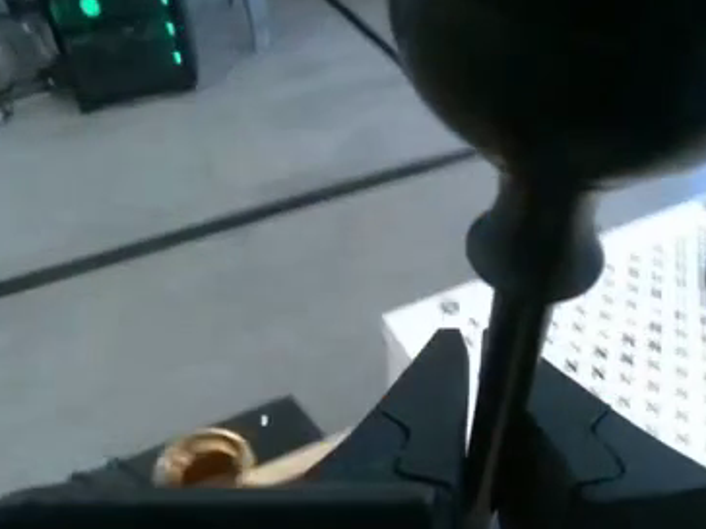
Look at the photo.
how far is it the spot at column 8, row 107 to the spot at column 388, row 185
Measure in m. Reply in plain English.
Going straight from the spot at column 8, row 107 to the spot at column 388, row 185 covers 1.58 m.
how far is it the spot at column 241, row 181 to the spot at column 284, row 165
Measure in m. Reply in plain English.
Going straight from the spot at column 241, row 181 to the spot at column 284, row 165 covers 0.16 m.
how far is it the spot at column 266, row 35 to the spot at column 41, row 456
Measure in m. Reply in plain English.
Going straight from the spot at column 266, row 35 to the spot at column 41, row 456 covers 2.16 m.
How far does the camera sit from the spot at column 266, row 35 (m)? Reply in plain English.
From the lens, the spot at column 266, row 35 is about 2.96 m away.
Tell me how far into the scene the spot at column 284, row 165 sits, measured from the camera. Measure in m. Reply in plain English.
The distance between the lens and the spot at column 284, row 165 is 2.19 m.
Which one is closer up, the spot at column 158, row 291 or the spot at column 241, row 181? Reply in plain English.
Of the two, the spot at column 158, row 291 and the spot at column 241, row 181, the one nearest the camera is the spot at column 158, row 291.
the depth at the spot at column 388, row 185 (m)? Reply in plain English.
Measured from the camera, the spot at column 388, row 185 is 2.09 m away.
